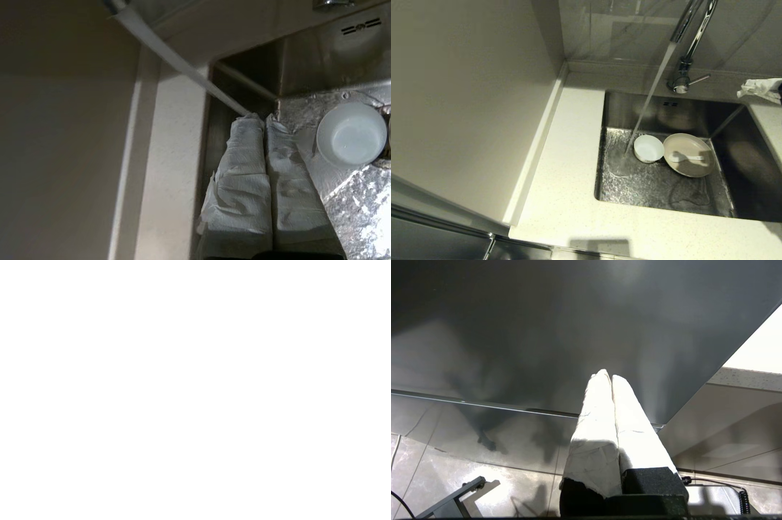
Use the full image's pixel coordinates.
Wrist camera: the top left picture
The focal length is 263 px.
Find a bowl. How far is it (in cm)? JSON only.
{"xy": [351, 134], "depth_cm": 46.3}
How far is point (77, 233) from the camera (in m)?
0.439
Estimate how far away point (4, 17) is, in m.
0.385
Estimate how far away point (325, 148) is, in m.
0.472
